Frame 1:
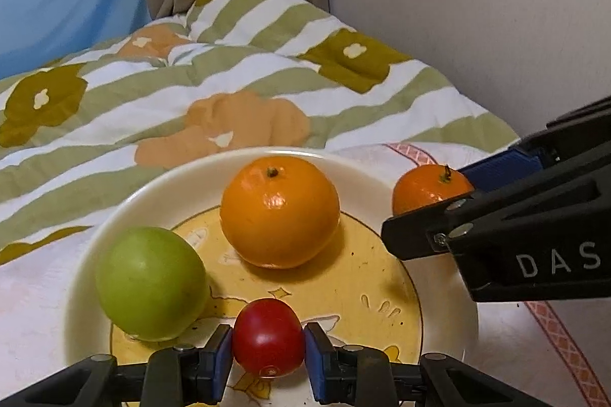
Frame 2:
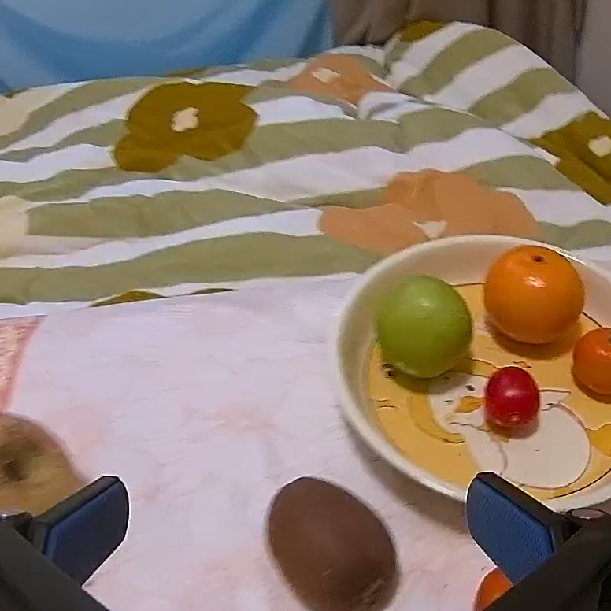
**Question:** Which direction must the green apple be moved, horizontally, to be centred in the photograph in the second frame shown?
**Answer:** Left

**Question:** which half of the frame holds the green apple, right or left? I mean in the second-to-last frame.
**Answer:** Left

